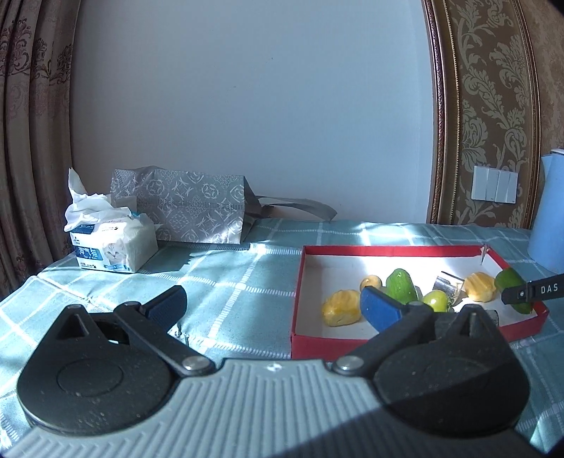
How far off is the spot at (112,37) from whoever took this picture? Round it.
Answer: 26in.
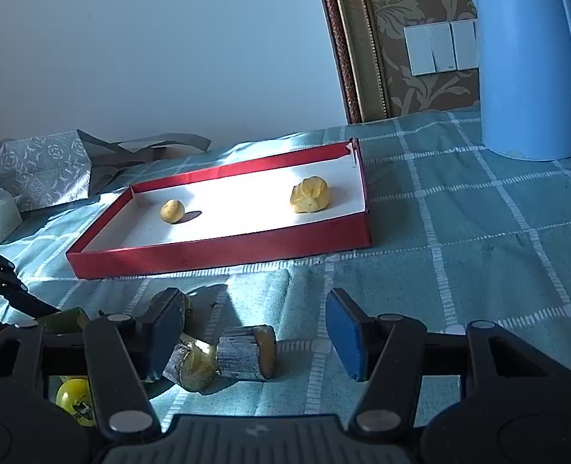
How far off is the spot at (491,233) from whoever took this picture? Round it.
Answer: 13in.
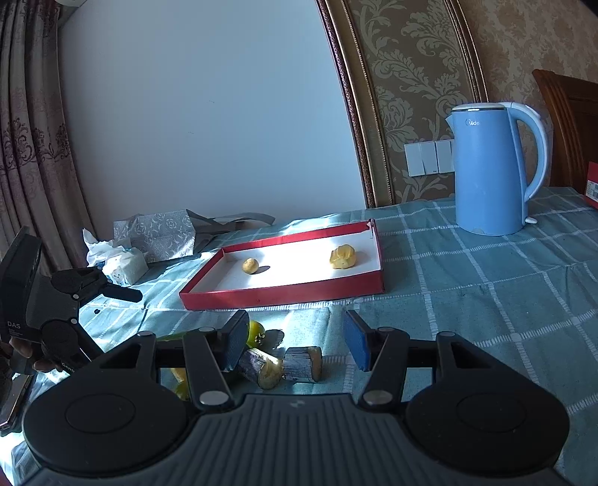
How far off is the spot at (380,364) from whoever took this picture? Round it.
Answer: 3in.
